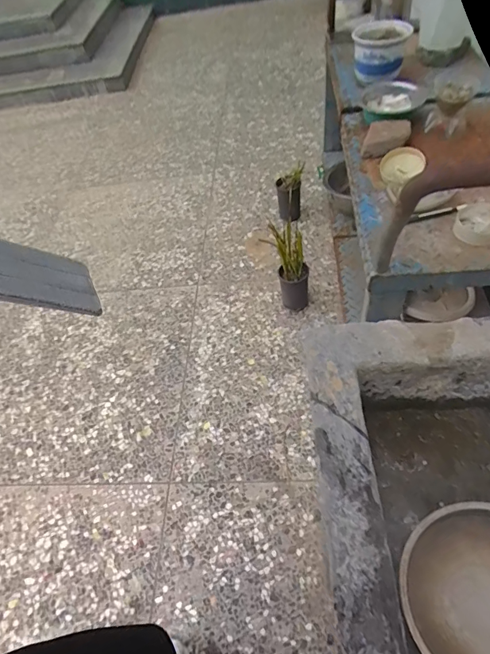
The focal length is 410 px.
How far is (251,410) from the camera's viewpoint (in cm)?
149.8

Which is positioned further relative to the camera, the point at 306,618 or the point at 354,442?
the point at 306,618

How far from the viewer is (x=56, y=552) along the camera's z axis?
125.5 centimetres

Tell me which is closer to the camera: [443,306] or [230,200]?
[443,306]

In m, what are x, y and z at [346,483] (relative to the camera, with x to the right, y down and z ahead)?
(0.146, 0.225, 0.581)

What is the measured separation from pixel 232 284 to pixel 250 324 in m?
0.303

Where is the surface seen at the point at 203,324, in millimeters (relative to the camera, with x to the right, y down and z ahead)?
(-184, -8, 1829)

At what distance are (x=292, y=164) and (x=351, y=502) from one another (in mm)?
2358

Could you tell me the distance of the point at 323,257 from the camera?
1997 mm

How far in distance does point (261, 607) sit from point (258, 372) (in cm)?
78.3

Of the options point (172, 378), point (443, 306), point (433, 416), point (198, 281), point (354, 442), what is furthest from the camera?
point (198, 281)

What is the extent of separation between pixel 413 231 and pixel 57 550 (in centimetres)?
136.6

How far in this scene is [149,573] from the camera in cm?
119.0

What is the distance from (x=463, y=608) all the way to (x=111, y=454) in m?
1.186

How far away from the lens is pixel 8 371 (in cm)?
178.4

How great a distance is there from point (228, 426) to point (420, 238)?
0.893 meters

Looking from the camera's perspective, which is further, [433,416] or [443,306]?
[443,306]

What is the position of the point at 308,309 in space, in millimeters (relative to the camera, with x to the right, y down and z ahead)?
(269, -71, 1758)

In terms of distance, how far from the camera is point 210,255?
2145 millimetres

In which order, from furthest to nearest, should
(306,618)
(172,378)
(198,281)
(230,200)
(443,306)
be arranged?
1. (230,200)
2. (198,281)
3. (172,378)
4. (443,306)
5. (306,618)

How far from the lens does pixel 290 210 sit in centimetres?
212.3

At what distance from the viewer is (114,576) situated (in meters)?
1.201

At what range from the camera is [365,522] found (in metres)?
0.544
